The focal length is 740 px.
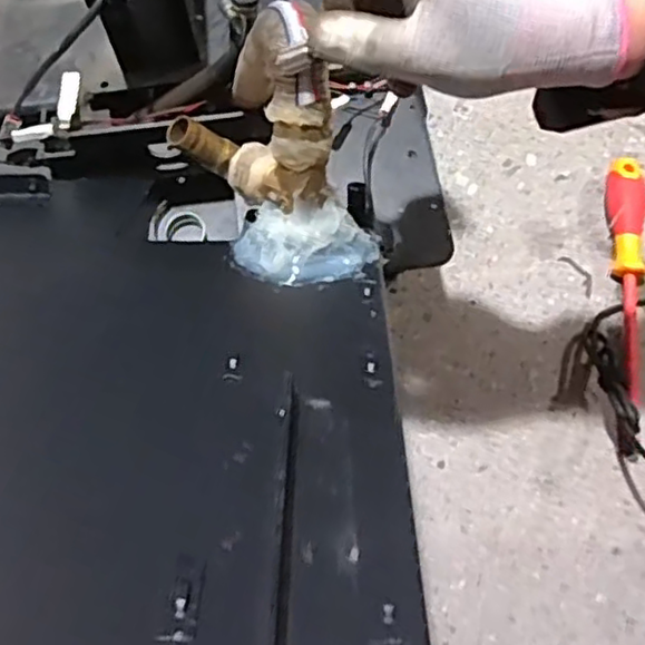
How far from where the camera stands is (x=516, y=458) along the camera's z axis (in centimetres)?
62.2

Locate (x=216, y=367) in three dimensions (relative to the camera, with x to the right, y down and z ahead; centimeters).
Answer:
(-4.6, 1.6, 32.8)

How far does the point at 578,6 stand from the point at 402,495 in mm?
220

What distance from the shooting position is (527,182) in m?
0.70

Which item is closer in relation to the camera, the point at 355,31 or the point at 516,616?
the point at 355,31

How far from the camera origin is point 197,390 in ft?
1.04

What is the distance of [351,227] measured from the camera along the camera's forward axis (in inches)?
16.23

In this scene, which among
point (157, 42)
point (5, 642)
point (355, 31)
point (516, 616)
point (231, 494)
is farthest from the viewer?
point (516, 616)

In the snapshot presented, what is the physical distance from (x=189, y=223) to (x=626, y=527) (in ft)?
1.30

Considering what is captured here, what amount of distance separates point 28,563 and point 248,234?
0.21 m

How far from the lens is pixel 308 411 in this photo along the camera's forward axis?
304mm

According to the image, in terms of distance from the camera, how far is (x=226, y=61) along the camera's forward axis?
503mm

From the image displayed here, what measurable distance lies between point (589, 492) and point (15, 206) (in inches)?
18.45

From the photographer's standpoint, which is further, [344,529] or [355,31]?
[355,31]

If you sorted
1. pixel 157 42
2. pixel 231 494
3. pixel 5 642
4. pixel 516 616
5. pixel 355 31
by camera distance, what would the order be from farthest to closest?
pixel 516 616 → pixel 157 42 → pixel 355 31 → pixel 231 494 → pixel 5 642

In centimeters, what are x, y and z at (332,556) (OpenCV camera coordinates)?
(0.2, 6.8, 25.0)

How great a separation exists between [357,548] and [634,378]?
46.2cm

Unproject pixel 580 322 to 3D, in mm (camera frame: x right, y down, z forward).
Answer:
(217, -6, 654)

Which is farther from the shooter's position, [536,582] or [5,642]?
[536,582]

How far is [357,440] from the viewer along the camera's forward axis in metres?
0.29

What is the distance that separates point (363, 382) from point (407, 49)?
144 mm

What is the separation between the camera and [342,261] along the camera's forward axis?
0.40m

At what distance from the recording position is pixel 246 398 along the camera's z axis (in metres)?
0.31
